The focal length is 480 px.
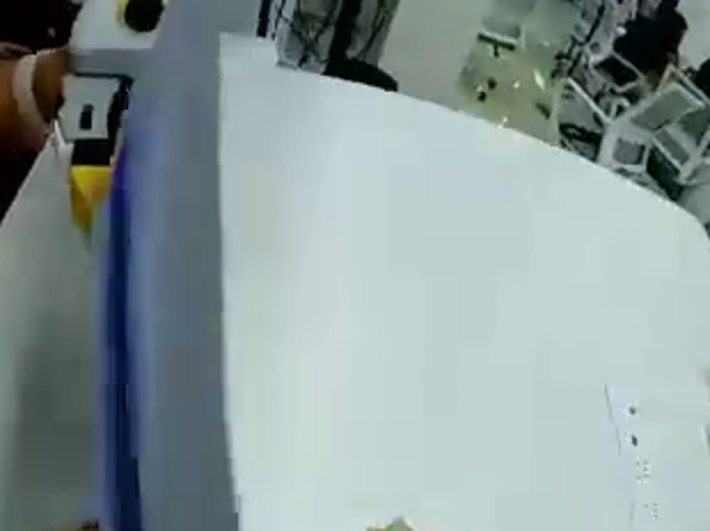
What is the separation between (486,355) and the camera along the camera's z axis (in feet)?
1.314

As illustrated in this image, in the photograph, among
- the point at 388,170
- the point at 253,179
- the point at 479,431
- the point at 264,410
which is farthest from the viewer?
the point at 388,170

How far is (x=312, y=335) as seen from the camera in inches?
13.93

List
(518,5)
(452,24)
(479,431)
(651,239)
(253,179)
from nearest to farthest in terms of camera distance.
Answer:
(479,431) → (253,179) → (651,239) → (452,24) → (518,5)

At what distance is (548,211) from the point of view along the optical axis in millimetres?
606

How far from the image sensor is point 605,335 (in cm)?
48.5

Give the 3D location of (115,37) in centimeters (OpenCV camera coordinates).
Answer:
(-11.8, -12.6, 21.4)

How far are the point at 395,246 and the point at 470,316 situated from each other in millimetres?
95

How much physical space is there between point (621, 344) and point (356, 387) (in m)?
0.343

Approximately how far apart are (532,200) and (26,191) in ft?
1.919

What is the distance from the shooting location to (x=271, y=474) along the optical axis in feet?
0.896

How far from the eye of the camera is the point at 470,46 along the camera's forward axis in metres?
1.935

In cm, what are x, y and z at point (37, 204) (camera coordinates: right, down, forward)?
(-26.8, -6.0, 34.9)

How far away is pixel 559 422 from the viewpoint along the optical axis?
38.2cm

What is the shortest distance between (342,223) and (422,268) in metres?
0.085

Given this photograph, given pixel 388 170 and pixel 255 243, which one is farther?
pixel 388 170

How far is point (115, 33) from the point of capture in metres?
0.212

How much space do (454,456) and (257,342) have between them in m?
0.167

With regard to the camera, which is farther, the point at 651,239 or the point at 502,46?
the point at 502,46

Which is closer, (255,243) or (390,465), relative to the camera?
(390,465)

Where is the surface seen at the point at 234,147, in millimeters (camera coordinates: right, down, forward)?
(-120, -124, 478)

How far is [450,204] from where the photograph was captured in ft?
1.735

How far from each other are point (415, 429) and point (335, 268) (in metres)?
0.149
